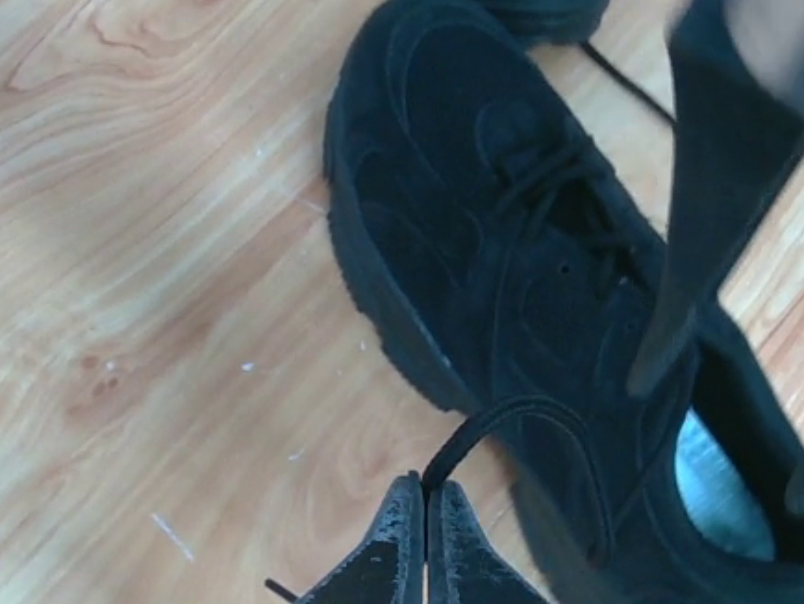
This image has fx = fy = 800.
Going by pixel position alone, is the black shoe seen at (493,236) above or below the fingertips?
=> In the image, the black shoe seen at (493,236) is above the fingertips.
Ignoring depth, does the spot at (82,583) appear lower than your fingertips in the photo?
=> Yes.
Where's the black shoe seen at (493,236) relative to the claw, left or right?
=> I'm going with right.
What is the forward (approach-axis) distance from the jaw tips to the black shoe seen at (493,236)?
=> Roughly 0.139 m ahead of the tips.
